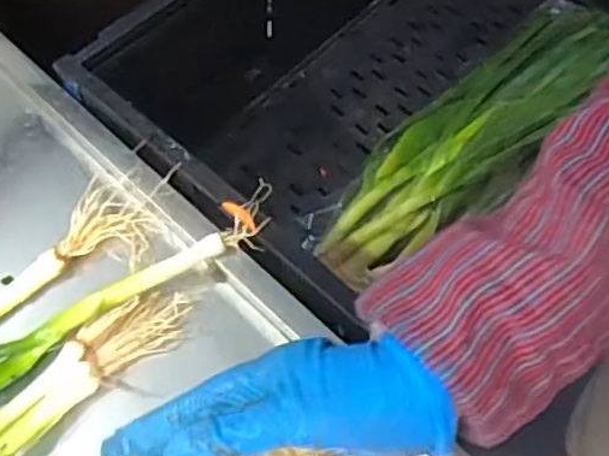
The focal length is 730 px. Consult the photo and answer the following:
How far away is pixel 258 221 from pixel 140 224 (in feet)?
0.296

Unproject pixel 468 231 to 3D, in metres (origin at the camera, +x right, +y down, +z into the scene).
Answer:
(0.084, 0.001, 0.375)

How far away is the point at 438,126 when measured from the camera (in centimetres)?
72.3

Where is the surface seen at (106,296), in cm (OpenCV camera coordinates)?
(-12.8, 4.4, 47.3)

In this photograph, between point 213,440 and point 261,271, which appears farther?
point 261,271

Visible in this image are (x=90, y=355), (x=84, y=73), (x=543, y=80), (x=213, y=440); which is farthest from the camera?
(x=543, y=80)

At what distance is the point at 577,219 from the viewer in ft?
1.150

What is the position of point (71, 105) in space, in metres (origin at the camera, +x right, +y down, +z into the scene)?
(-0.176, -0.093, 0.540)

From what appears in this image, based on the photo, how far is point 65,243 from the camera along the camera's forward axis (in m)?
0.490

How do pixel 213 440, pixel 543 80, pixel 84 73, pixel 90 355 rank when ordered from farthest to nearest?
pixel 543 80 → pixel 84 73 → pixel 90 355 → pixel 213 440

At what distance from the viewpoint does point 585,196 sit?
1.161ft

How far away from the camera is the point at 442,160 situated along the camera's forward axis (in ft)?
2.250

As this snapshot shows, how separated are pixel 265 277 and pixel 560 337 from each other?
0.196 m

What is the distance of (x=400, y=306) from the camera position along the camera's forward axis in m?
0.359

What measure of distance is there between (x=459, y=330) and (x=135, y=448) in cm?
17.6

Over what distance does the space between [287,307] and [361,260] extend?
0.628ft

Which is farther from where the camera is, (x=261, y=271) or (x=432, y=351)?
(x=261, y=271)

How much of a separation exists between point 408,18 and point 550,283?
0.585 m

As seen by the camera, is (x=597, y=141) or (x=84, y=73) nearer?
(x=597, y=141)

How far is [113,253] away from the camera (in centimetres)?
50.7

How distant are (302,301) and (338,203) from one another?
0.267 meters

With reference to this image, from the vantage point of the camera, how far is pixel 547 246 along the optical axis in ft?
1.145

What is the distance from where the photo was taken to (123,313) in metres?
0.473
